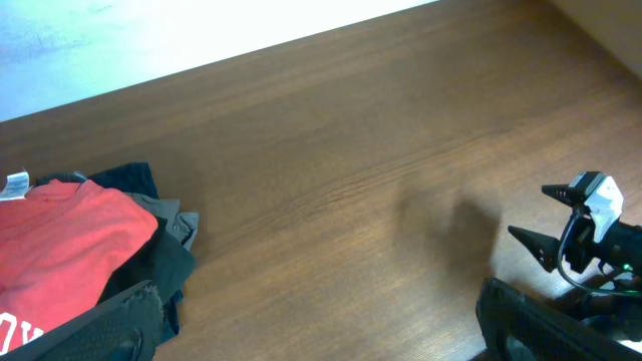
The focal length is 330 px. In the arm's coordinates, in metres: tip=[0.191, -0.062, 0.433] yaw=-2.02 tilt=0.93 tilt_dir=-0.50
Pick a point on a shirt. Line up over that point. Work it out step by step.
Shirt: at (60, 250)
Spot straight below the gripper: (301, 337)
Offset right in the picture ≈ -0.285 m
Offset up in the picture ≈ 0.086 m
Picture right, in the arm's axes = (cos(yaw), sin(yaw)) = (cos(-2.02), sin(-2.02)) = (-0.434, -0.901)
Picture up, in the arm's axes = (-sin(yaw), cos(yaw)) = (0.901, -0.434)
Move = offset right · picture right + offset up · picture up = -0.285 · (-0.434, -0.901) + 0.086 · (0.901, -0.434) = (0.201, 0.219) m
Target = tip + move = (0.191, -0.062) + (0.201, 0.219) = (0.392, 0.157) m
Length of the move = √(0.201² + 0.219²) = 0.297 m
Lined up before the move (within 0.02 m)? 0.297 ≥ 0.02, so no
